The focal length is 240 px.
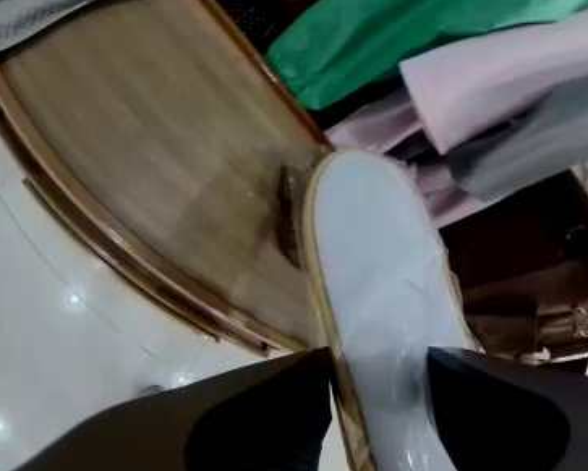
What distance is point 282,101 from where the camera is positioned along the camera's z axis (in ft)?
1.172

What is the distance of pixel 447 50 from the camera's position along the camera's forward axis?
0.158m

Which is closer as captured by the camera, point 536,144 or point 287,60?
point 536,144

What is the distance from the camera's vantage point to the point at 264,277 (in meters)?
0.294

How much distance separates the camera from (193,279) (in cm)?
25.0

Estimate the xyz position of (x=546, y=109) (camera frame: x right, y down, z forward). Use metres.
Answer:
(0.231, -0.126, 0.133)

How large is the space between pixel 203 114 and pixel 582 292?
0.638m

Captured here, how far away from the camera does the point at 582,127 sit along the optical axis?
12.4 cm

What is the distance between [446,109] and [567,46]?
0.462 ft

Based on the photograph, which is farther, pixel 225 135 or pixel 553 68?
pixel 225 135

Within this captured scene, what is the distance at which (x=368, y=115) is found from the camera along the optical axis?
0.376 metres

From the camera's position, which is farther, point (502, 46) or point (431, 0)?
point (431, 0)

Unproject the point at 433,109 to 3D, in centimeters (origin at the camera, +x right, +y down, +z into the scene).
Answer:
(13.8, -13.6, 20.8)

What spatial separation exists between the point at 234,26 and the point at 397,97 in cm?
27.6

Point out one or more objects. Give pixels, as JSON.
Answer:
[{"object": "wooden cart shelf", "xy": [143, 157]}, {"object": "pale slipper", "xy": [376, 303]}]

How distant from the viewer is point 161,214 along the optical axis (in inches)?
9.47

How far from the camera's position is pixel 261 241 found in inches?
11.69

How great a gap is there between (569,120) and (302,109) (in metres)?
0.361
